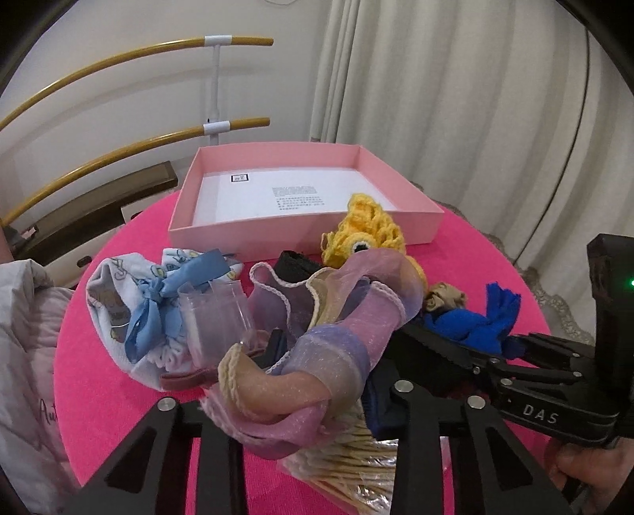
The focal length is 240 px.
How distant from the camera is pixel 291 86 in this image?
117.9cm

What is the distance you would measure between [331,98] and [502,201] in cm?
111.7

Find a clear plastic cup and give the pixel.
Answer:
[216, 317]

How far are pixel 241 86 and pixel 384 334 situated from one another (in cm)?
148.1

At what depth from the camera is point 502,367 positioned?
0.098 metres

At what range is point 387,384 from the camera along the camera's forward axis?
0.080 m

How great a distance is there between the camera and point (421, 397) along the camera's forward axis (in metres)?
0.070

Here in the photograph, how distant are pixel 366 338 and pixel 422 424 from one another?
0.036 meters

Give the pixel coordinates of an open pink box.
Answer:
(305, 190)

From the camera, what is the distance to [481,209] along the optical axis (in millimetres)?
896

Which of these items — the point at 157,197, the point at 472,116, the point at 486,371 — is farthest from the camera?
the point at 157,197

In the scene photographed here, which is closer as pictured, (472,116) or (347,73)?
(472,116)

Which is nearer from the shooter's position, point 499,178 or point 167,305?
point 167,305

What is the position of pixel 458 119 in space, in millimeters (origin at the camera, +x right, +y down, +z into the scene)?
(601, -674, 782)

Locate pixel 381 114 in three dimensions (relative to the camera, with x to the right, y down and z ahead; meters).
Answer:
(0.335, -0.859, 1.086)

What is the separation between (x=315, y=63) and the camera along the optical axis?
3.698ft

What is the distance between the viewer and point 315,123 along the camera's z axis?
4.739 feet

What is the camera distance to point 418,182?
1112mm

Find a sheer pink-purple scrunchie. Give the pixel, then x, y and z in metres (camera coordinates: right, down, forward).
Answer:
(317, 349), at (0.000, 0.023, 0.076)
